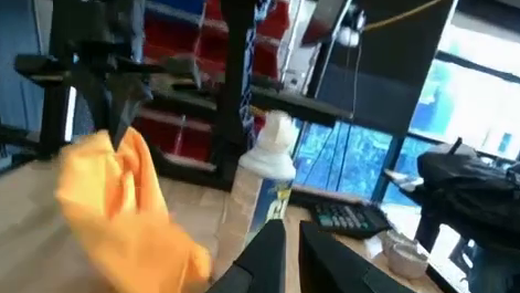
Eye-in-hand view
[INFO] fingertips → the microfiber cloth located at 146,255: 26.1 centimetres
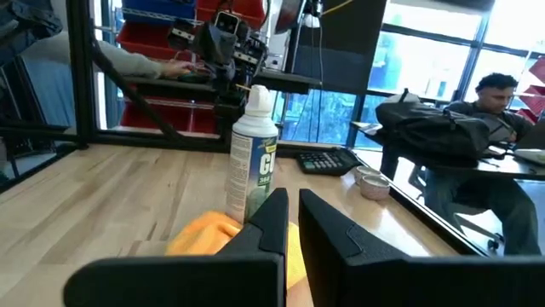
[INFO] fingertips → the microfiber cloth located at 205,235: 26.5 centimetres
